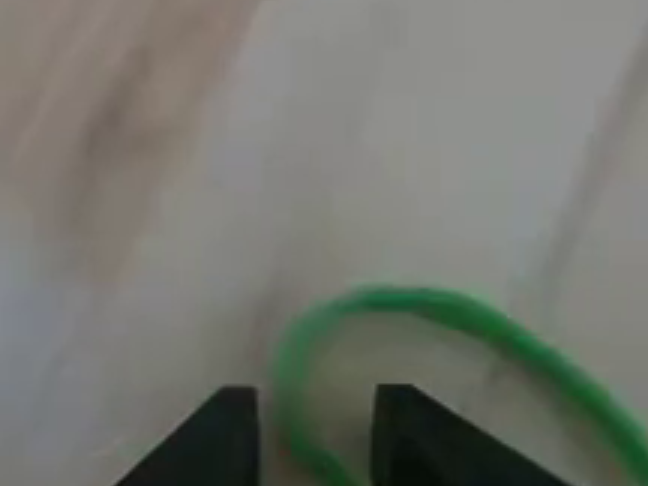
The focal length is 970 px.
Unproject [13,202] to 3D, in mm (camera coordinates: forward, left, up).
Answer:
(114, 37, 5)

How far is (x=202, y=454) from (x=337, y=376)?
32 millimetres

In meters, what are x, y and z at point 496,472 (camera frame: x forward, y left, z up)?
(0.084, -0.014, -0.019)

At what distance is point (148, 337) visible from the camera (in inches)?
4.44

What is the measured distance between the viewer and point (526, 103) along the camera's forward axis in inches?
4.83

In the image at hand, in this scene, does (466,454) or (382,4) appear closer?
(466,454)

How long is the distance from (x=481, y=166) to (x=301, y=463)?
0.04 m

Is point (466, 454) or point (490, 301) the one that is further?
point (490, 301)

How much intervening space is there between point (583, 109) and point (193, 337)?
5.5 centimetres

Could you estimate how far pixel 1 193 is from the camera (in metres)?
0.11

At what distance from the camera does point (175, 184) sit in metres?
0.12

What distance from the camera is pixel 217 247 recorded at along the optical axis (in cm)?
11.5

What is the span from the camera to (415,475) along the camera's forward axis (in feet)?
0.29

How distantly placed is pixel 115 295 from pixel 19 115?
0.03 meters

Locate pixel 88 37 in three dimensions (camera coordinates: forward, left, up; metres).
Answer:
(0.118, 0.029, 0.025)

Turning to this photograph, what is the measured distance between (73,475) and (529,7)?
8.0 centimetres

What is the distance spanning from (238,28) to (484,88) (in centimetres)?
3.1

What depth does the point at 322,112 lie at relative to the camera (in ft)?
0.39

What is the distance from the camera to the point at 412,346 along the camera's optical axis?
0.381 feet

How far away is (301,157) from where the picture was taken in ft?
0.39
